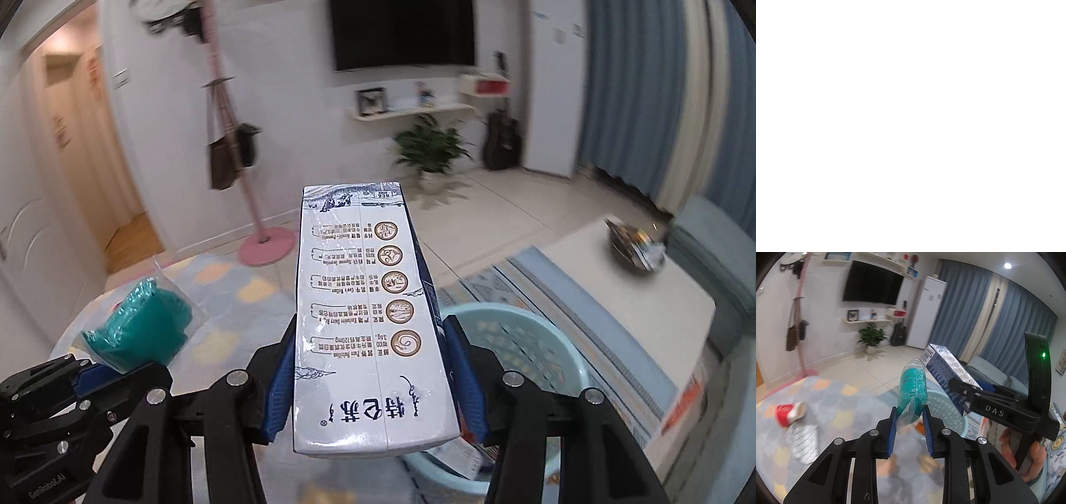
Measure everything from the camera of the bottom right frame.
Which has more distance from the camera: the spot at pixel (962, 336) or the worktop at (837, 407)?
The spot at pixel (962, 336) is more distant.

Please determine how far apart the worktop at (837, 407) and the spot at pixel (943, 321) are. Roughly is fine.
Just about 9 feet.

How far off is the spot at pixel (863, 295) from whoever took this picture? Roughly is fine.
4 feet.

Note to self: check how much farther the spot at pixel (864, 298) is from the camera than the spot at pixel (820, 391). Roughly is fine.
The spot at pixel (864, 298) sits 4 feet further back.

